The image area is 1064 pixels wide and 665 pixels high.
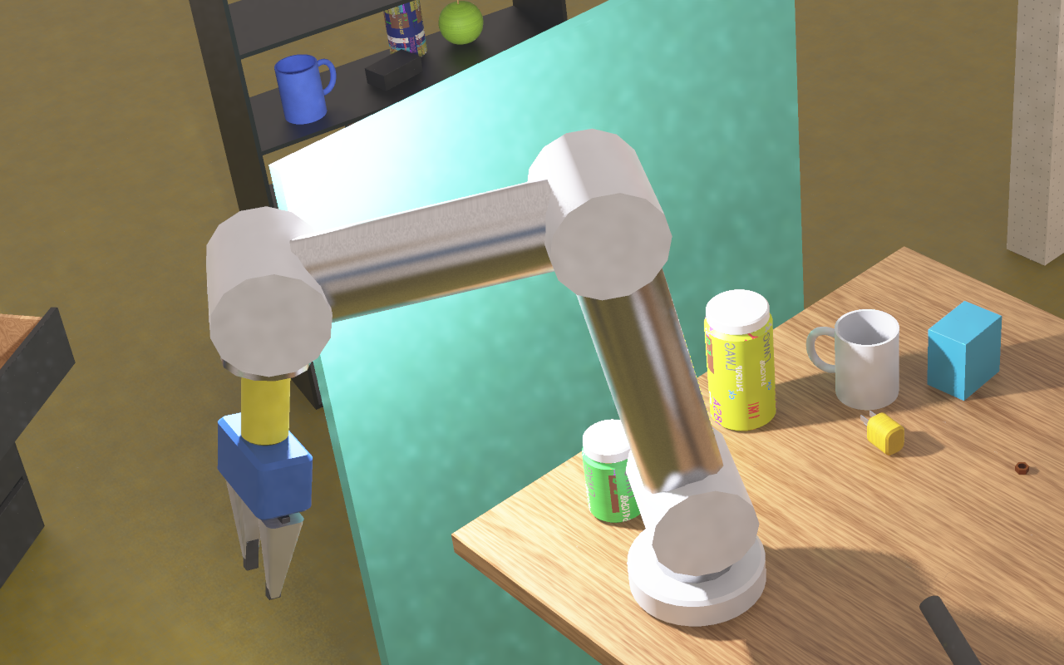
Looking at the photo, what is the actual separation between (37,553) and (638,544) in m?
1.55

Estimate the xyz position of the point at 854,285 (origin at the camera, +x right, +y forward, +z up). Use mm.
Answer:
(401, 2278, 58)

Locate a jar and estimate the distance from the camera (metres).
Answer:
(740, 360), 2.006 metres

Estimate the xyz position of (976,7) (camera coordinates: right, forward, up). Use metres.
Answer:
(1.053, 4.342, 0.771)

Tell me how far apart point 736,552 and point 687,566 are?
0.167ft

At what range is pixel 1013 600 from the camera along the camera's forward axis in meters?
1.81

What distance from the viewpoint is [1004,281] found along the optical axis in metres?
3.43

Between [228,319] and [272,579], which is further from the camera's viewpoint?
[272,579]

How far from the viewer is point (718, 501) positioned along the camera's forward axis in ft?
5.75

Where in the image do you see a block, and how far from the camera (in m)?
[963,350], 2.032 m

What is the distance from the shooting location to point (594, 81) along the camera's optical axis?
212.8 cm

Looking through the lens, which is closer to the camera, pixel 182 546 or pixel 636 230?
pixel 636 230

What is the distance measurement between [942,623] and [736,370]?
1.368 feet

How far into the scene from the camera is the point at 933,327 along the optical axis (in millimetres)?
2058

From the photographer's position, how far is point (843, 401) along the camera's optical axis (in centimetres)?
209.0

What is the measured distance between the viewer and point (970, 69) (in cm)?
410.1

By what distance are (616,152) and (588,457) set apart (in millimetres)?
438

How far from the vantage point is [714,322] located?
199.6 centimetres

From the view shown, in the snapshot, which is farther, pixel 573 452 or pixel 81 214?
pixel 81 214
